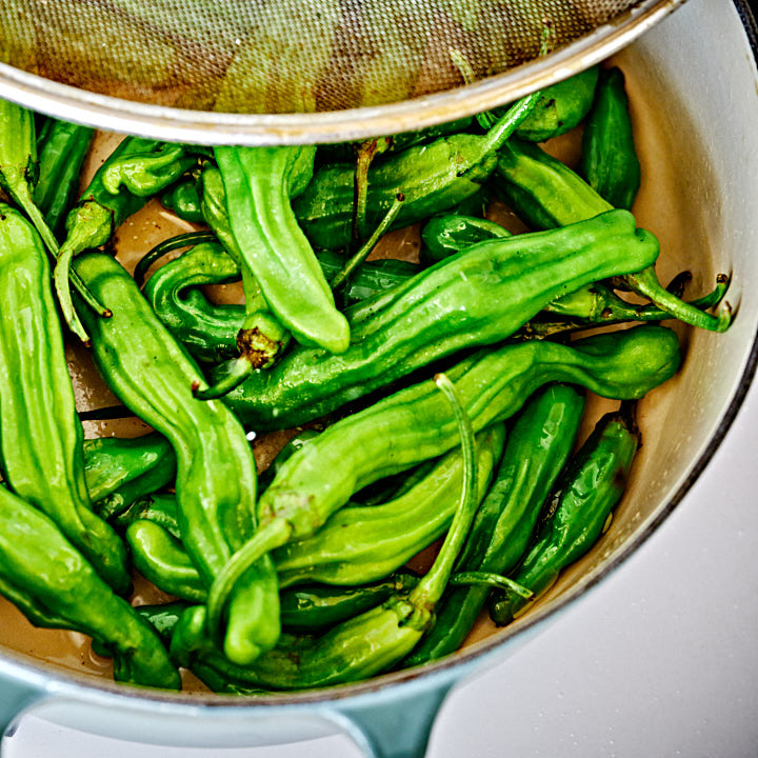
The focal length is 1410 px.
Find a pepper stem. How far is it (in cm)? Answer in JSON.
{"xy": [463, 511], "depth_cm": 27.5}
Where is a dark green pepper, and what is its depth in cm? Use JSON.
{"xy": [32, 373], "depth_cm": 29.3}
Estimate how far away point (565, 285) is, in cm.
29.7
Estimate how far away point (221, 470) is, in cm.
28.5
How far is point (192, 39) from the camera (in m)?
0.26
